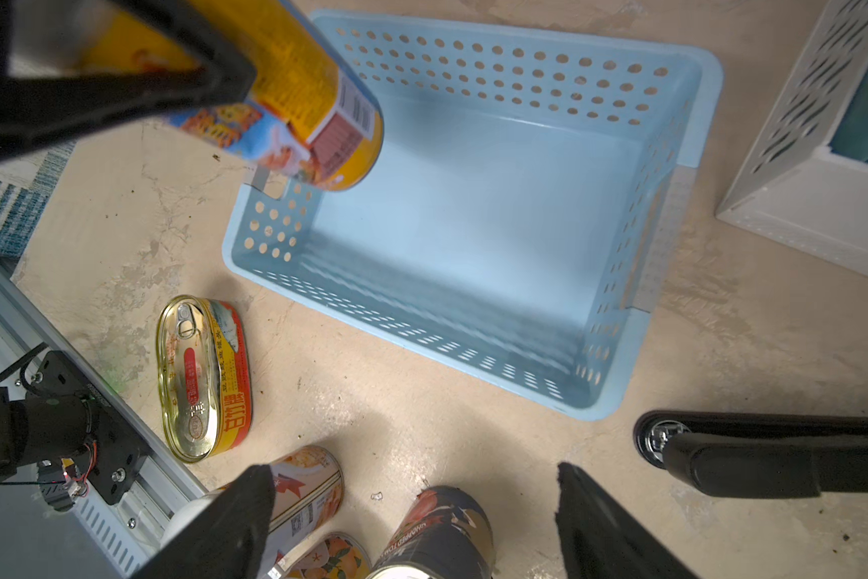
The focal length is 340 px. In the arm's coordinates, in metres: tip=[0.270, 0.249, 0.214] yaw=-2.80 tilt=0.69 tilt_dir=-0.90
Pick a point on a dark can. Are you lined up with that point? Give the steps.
Dark can: pixel (434, 564)
Spot straight below the gripper: (476, 405)
Offset right in the picture ≈ -0.018 m
Offset up in the picture ≈ -0.071 m
Picture right, in the arm's axes = (cos(yaw), sin(yaw)) = (cos(-2.80), sin(-2.80)) = (-0.942, -0.335)
Picture up, in the arm's axes = (-sin(yaw), cos(yaw)) = (0.335, -0.942)
Move = offset right × picture right + offset up × picture up = -0.018 × (-0.942, -0.335) + (-0.071) × (0.335, -0.942) = (-0.007, 0.073) m
Goal = tip + move = (0.270, 0.249) + (-0.007, 0.073) = (0.263, 0.322) m
Distance to move = √((-0.007)² + 0.073²) = 0.073 m
Lined up (within 0.02 m)? 0.073 ≥ 0.02, so no
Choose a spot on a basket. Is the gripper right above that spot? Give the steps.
Basket: pixel (491, 254)
Spot straight below the gripper: (476, 405)
Offset right in the picture ≈ 0.016 m
Offset up in the picture ≈ 0.120 m
Picture right, in the arm's axes = (cos(yaw), sin(yaw)) = (cos(-2.80), sin(-2.80)) = (-0.942, -0.335)
Picture up, in the arm's axes = (-sin(yaw), cos(yaw)) = (0.335, -0.942)
Move = offset right × picture right + offset up × picture up = 0.016 × (-0.942, -0.335) + 0.120 × (0.335, -0.942) = (0.025, -0.118) m
Goal = tip + move = (0.270, 0.249) + (0.025, -0.118) = (0.295, 0.131) m
Distance to move = √(0.025² + (-0.118)²) = 0.121 m
Lined up (within 0.02 m)? 0.121 ≥ 0.02, so no
